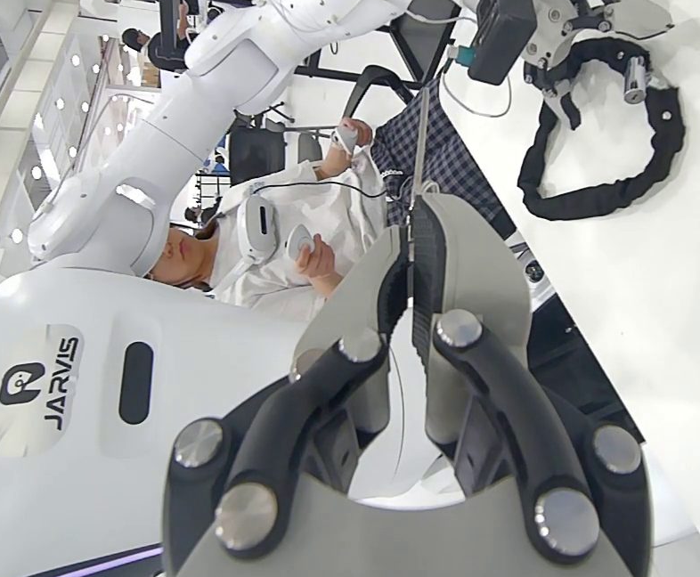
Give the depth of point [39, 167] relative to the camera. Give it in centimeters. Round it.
481cm.
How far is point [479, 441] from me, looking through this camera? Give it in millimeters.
80mm.
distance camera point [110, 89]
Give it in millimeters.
5083mm.
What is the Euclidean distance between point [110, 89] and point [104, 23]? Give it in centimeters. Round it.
82cm.
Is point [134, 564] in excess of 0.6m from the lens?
No.
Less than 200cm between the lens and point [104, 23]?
No.
